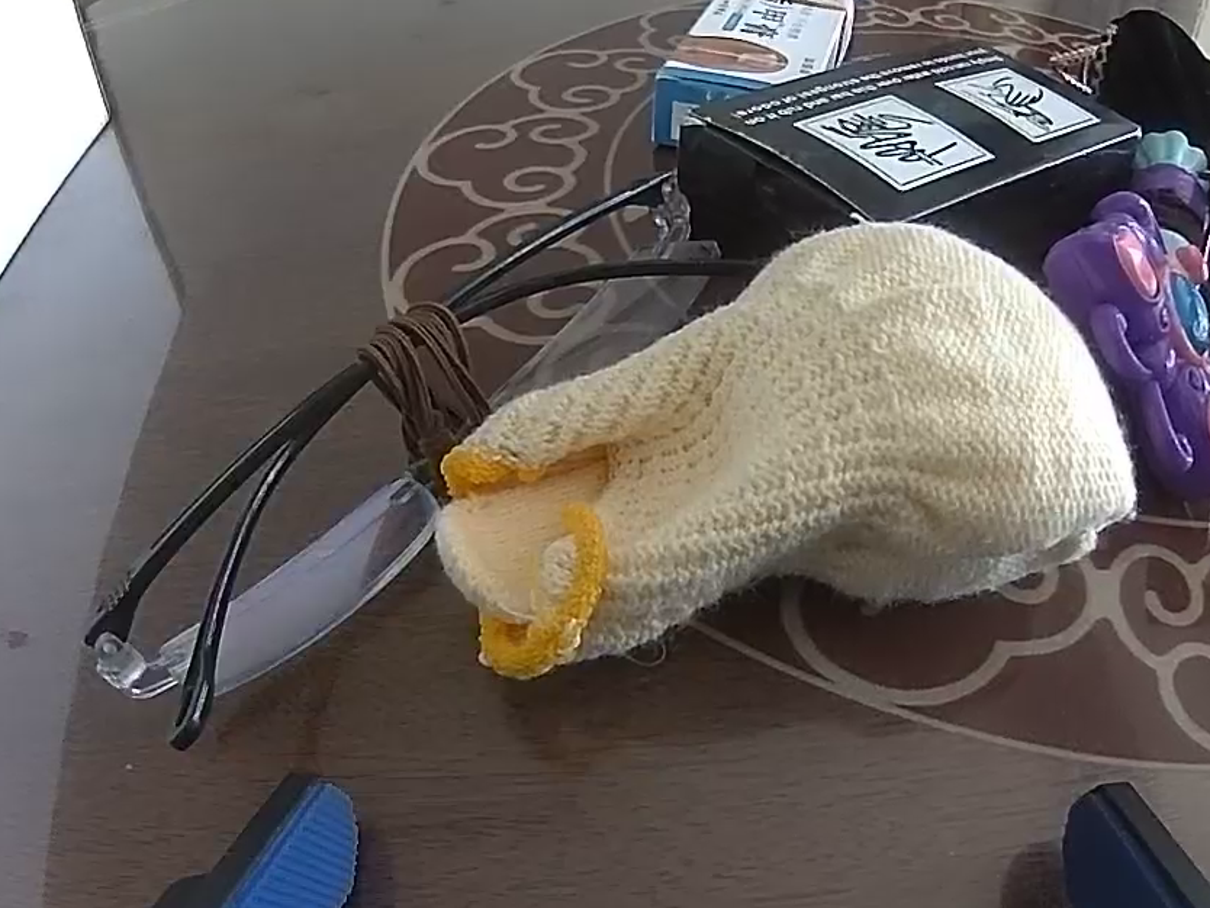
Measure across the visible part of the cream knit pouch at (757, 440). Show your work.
Actual span ≈ 9.6 cm
Opposite edges: (451, 502), (1097, 373)
Span in pixels = √((1097 - 451)² + (502 - 373)²) = 659 px
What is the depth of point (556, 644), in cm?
11.1
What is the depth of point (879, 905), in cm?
11.2
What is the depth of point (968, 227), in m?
0.161
